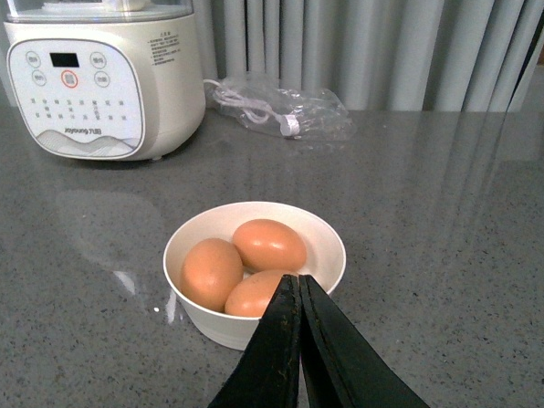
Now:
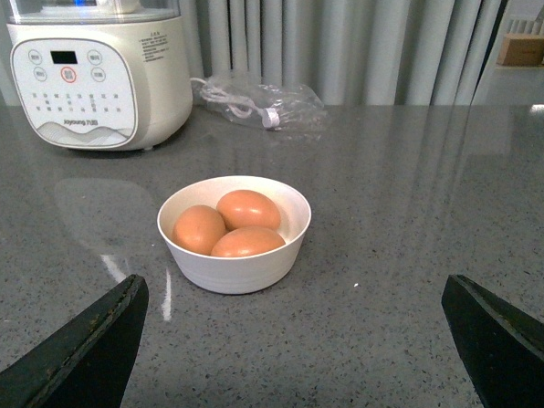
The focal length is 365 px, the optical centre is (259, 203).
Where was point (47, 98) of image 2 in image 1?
[47, 104]
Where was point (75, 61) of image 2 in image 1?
[76, 64]
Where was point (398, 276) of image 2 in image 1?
[447, 330]
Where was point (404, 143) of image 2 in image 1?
[438, 156]
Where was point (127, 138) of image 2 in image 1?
[133, 148]
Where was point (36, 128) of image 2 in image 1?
[36, 136]
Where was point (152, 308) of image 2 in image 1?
[156, 366]
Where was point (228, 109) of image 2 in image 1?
[243, 114]
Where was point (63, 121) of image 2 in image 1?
[64, 130]
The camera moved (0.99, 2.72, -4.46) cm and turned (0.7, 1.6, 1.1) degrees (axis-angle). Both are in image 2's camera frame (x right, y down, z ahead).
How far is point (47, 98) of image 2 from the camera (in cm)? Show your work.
Match in image 1: (47, 104)
Lens distortion: small
Without the rotation = (47, 104) rotated by (-0.7, -1.6, -1.1) degrees = (32, 111)
Shift in x = 32 - 47 = -15 px
Pixels from centre = 32 - 259 = -227 px
Depth = (focal length * move right - pixels from centre * move ahead) / shift = (365 * 0.99 - (-227) * (-4.46)) / (-15) = (361.35 - 1012.42) / (-15) = -651.07 / (-15) = 43.4 cm
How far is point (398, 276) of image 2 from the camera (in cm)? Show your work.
Match in image 1: (447, 330)
Lens distortion: small
Without the rotation = (447, 330) rotated by (-0.7, -1.6, -1.1) degrees = (437, 330)
Shift in y = 330 - 276 = 54 px
Pixels from centre = 330 - 203 = 127 px
Depth = (focal length * move down - pixels from centre * move ahead) / shift = (365 * 2.72 - 127 * (-4.46)) / 54 = (992.8 - (-566.42)) / 54 = 1559.22 / 54 = 28.9 cm
